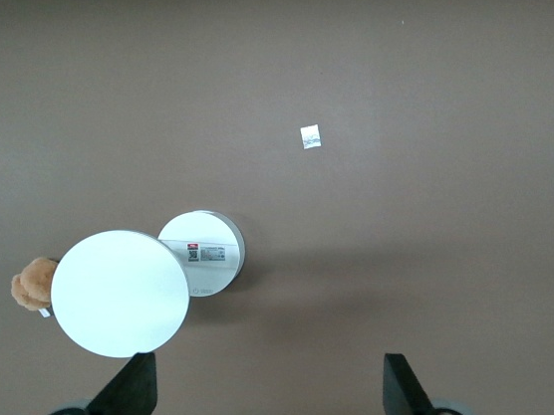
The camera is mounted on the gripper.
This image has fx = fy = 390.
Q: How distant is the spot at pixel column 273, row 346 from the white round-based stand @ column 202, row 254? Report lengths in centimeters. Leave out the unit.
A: 17.1
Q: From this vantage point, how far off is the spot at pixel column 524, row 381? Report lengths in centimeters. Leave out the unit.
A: 52.4
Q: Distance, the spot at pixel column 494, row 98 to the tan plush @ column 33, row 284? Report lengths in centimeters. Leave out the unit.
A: 68.3
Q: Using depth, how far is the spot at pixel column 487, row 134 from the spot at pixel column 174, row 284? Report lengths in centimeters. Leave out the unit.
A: 44.2
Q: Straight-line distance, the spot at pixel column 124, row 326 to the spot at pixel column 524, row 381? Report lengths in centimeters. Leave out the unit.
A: 53.9
